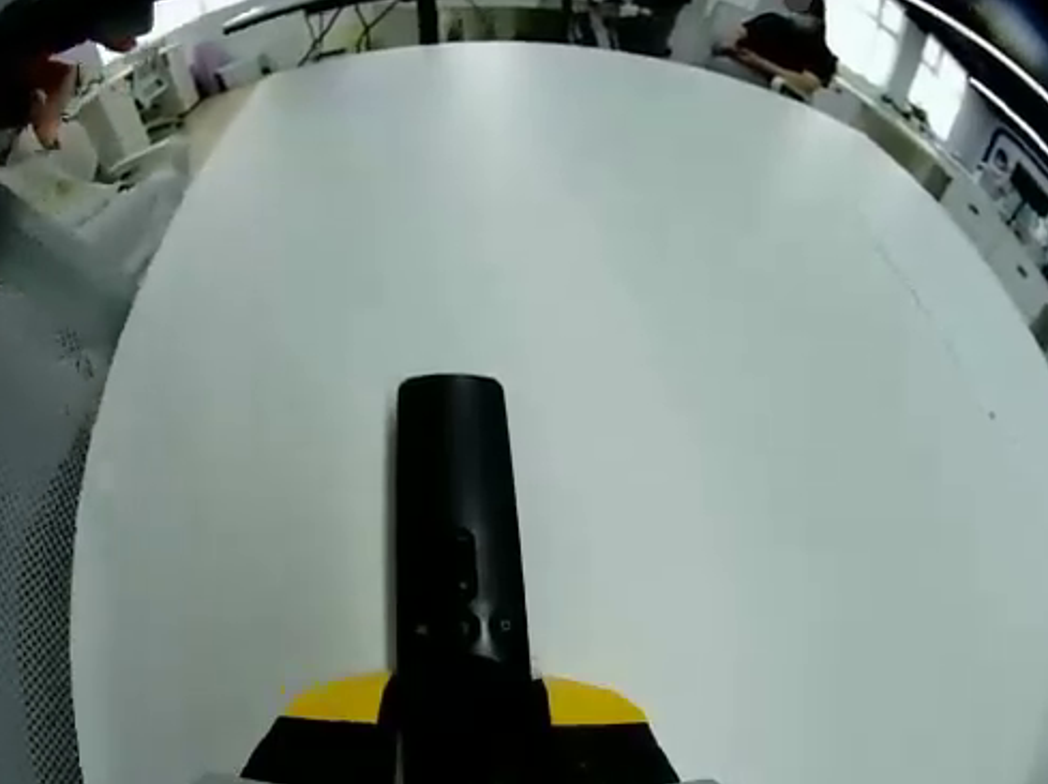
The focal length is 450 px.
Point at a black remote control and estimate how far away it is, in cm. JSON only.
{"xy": [463, 671], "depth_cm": 10.7}
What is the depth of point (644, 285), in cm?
19.6
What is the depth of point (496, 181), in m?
0.240
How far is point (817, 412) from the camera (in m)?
0.164
